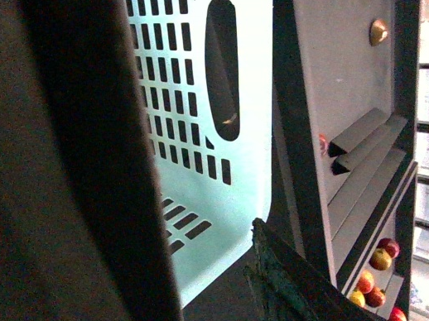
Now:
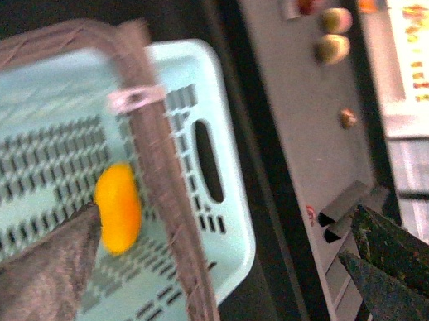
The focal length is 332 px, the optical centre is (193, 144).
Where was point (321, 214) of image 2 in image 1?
[332, 144]
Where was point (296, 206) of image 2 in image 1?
[309, 134]
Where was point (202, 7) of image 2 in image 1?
out of view
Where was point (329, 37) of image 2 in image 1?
out of view
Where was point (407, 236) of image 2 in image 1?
on the gripper
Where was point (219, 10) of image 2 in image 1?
out of view
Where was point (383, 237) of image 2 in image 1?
on the gripper
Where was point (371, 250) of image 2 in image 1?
on the gripper
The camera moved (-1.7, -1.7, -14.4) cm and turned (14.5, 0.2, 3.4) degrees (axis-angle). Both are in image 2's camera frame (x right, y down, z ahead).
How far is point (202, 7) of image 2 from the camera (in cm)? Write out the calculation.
Match in image 1: out of view, so can't triangulate
Depth by eye ≈ 58.4 cm
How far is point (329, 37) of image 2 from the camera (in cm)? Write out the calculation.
Match in image 1: out of view, so can't triangulate
Depth by eye ≈ 103.2 cm
